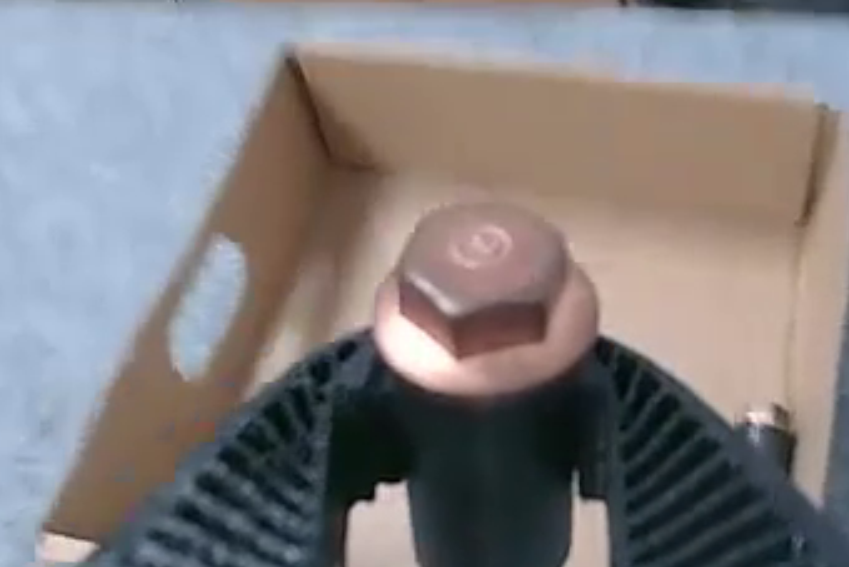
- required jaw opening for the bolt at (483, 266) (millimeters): 17
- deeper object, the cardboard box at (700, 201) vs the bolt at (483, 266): cardboard box
